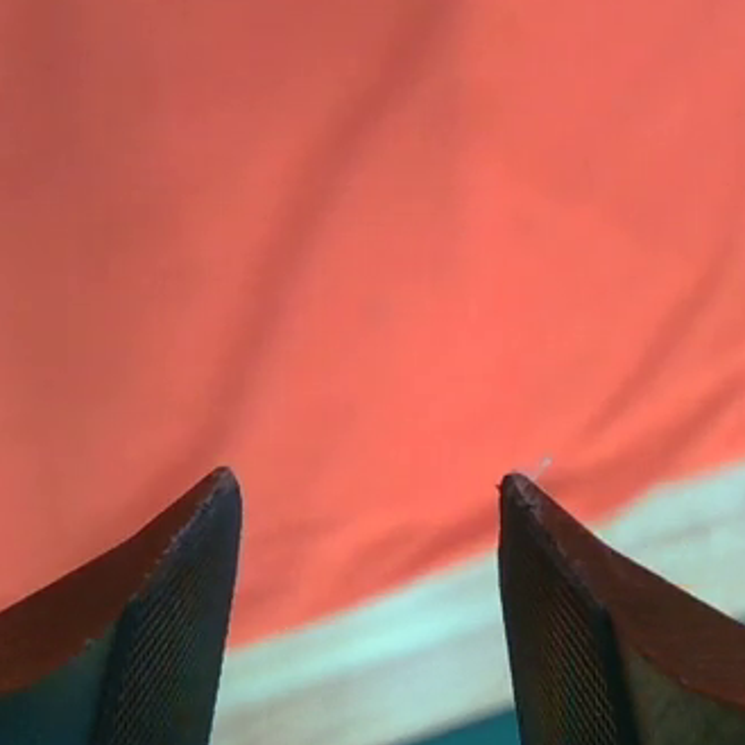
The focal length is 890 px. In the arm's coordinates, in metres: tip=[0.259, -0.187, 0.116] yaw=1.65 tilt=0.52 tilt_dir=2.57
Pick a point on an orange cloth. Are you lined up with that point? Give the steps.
Orange cloth: at (370, 164)
Where the gripper would land: (242, 288)
Offset right in the picture: about 0.036 m
Offset up in the picture: about 0.031 m
Picture right, in the arm's axes = (cos(yaw), sin(yaw)) = (cos(1.65), sin(1.65)) = (-0.079, 0.997)
Picture up, in the arm's axes = (-sin(yaw), cos(yaw)) = (-0.997, -0.079)
Move = offset right * picture right + offset up * picture up = 0.036 * (-0.079, 0.997) + 0.031 * (-0.997, -0.079) = (-0.034, 0.033) m
Goal = tip + move = (0.259, -0.187) + (-0.034, 0.033) = (0.225, -0.154) m
Length of the move = sqrt((-0.034)^2 + 0.033^2) = 0.047 m
Lined up (within 0.02 m)? 0.047 >= 0.02, so no
